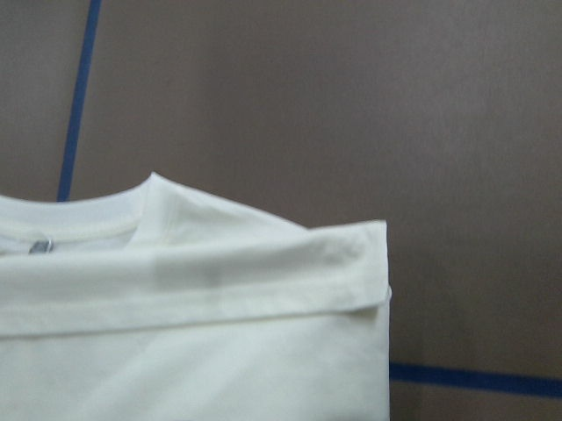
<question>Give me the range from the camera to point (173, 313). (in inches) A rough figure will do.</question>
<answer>10 inches</answer>
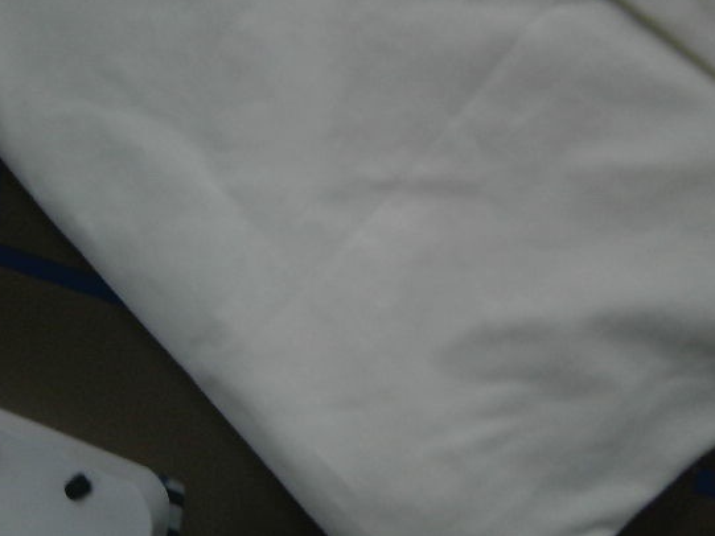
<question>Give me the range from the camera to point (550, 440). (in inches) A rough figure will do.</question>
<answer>8 inches</answer>
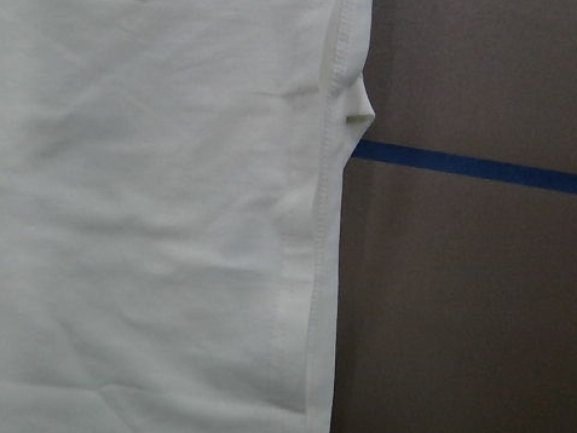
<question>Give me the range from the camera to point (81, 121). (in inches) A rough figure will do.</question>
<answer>12 inches</answer>
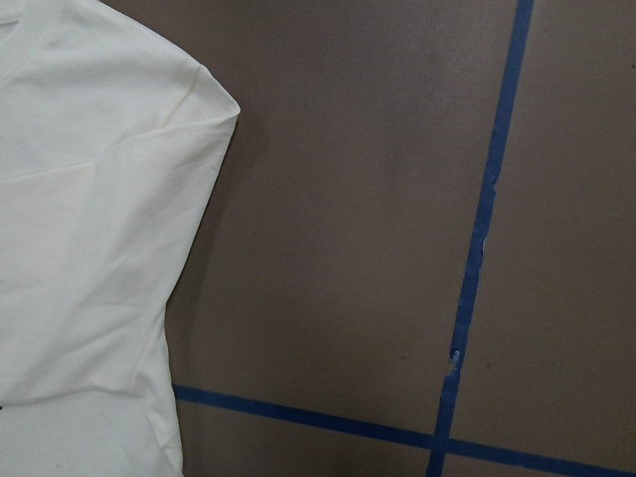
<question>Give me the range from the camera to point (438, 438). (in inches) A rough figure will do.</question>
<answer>12 inches</answer>
